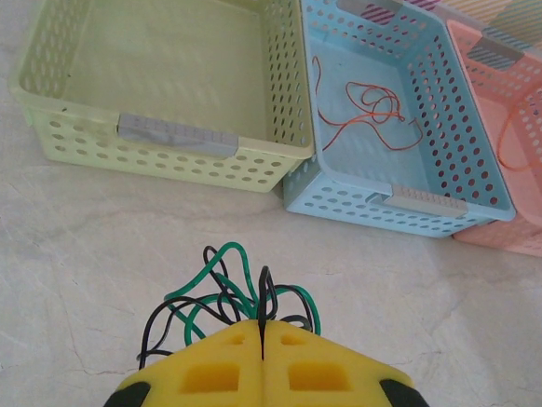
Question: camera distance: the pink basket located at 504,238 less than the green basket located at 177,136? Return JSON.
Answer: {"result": false}

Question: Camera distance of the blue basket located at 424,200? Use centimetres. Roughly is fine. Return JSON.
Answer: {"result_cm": 30}

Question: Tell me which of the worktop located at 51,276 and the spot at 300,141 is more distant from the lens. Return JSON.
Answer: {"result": "spot at 300,141"}

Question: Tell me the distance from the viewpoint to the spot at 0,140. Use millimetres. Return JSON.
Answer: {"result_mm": 274}

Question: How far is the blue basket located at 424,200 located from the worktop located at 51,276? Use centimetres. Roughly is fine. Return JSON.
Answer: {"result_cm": 28}

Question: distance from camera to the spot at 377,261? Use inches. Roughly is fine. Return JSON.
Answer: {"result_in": 14}

